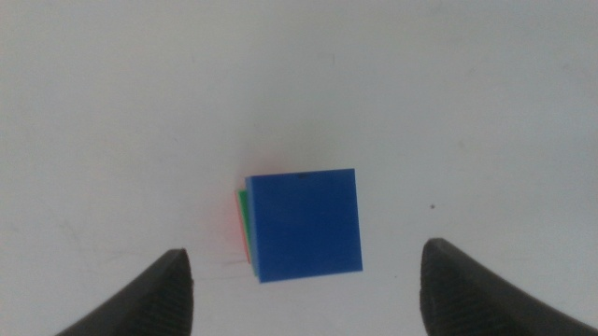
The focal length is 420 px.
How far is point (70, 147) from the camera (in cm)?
31.2
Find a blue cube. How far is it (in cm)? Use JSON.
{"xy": [304, 222], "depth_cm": 20.0}
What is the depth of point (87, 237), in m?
0.313
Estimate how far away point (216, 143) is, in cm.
33.2
